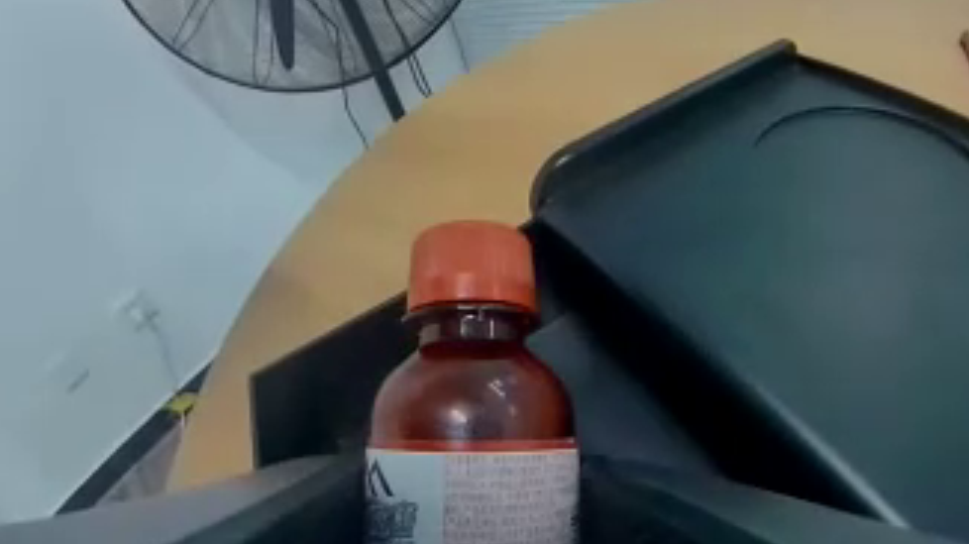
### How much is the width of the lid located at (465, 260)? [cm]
1.8 cm, roughly.

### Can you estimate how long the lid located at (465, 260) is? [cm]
Approximately 2.7 cm.

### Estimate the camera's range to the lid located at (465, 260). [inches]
Roughly 4.0 in.

